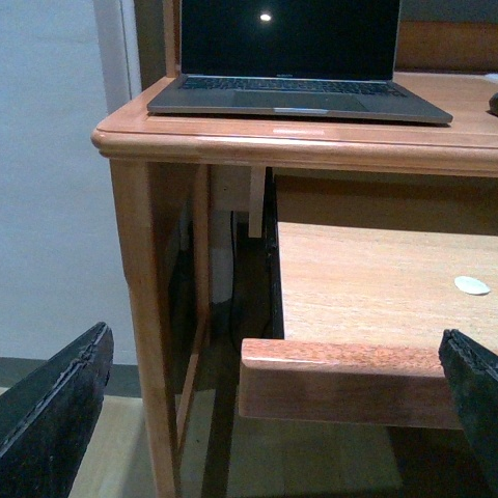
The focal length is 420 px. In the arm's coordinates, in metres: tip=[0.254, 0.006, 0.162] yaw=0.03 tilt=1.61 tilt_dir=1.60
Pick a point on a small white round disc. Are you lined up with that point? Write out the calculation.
Small white round disc: pixel (473, 285)
Where the gripper would land, going straight down: below the picture
Offset right in the picture ≈ 0.173 m
Offset up in the picture ≈ 0.186 m
Picture right, in the arm's axes = (cos(yaw), sin(yaw)) = (cos(0.03), sin(0.03)) = (1.000, 0.030)
Picture up, in the arm's axes = (-sin(yaw), cos(yaw)) = (-0.030, 1.000)
Move = offset right · picture right + offset up · picture up = 0.173 · (1.000, 0.030) + 0.186 · (-0.030, 1.000) = (0.167, 0.191) m
Target = tip + move = (0.254, 0.006) + (0.167, 0.191) = (0.421, 0.197) m
Length of the move = √(0.167² + 0.191²) = 0.254 m
Lined up (within 0.02 m)? 0.254 ≥ 0.02, so no
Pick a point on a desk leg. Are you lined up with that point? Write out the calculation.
Desk leg: pixel (148, 312)
Where the gripper would land, going straight down: below the picture
Offset right in the picture ≈ -0.103 m
Offset up in the picture ≈ 0.300 m
Picture right, in the arm's axes = (cos(yaw), sin(yaw)) = (cos(0.03), sin(0.03)) = (1.000, 0.030)
Picture up, in the arm's axes = (-sin(yaw), cos(yaw)) = (-0.030, 1.000)
Move = offset right · picture right + offset up · picture up = -0.103 · (1.000, 0.030) + 0.300 · (-0.030, 1.000) = (-0.112, 0.297) m
Target = tip + move = (0.254, 0.006) + (-0.112, 0.297) = (0.142, 0.303) m
Length of the move = √((-0.112)² + 0.297²) = 0.317 m
Lined up (within 0.02 m)? 0.317 ≥ 0.02, so no
